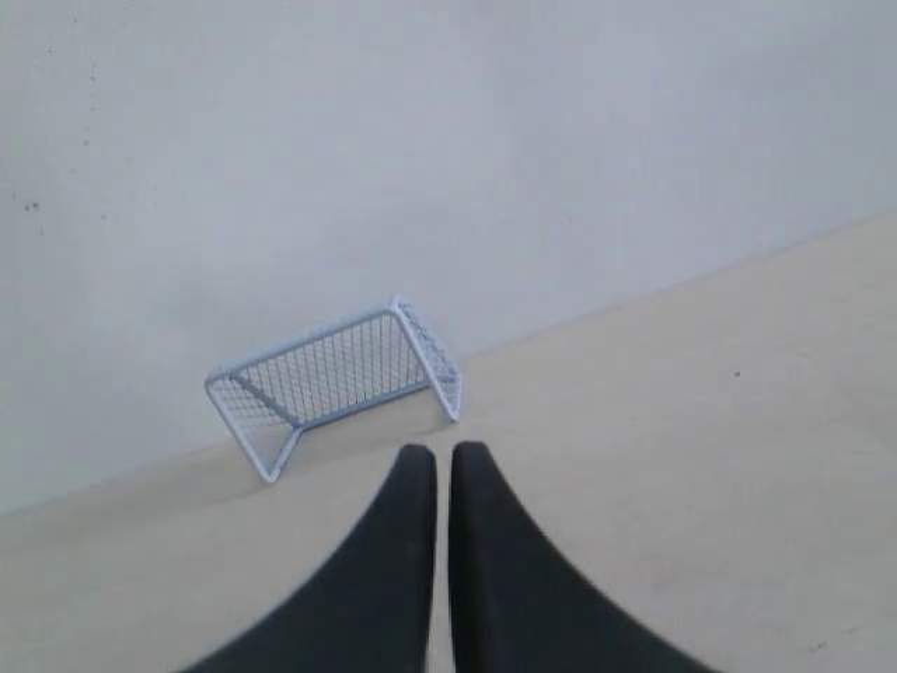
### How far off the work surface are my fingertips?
approx. 237 millimetres

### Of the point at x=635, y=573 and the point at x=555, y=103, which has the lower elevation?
the point at x=635, y=573

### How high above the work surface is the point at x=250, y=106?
approx. 328 millimetres

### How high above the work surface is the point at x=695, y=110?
approx. 162 millimetres

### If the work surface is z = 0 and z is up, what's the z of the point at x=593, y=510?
approx. 0 millimetres

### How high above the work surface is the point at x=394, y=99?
approx. 279 millimetres

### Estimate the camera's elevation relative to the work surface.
approx. 303 millimetres

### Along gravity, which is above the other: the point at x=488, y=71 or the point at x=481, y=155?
the point at x=488, y=71

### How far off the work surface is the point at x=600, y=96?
approx. 206 millimetres

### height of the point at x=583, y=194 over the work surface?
approx. 129 millimetres

